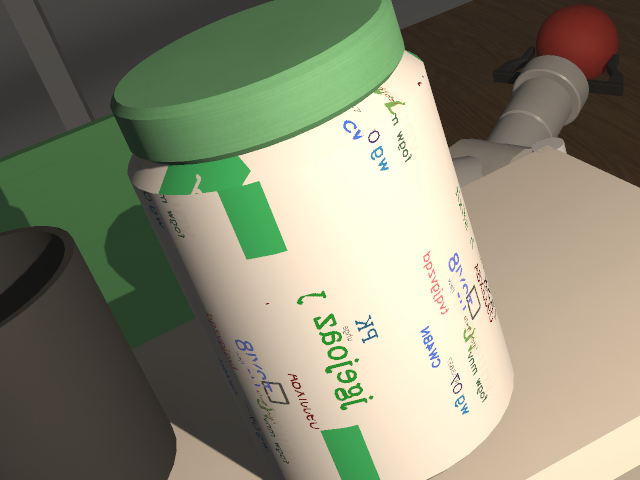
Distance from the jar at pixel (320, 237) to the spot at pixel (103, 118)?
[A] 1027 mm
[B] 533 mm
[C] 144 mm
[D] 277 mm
A
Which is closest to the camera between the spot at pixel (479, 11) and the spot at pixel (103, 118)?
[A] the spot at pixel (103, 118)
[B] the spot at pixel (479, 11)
A
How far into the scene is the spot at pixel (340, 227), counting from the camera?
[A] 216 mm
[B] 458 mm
A
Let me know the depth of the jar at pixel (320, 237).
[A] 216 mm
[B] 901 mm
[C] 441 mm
A
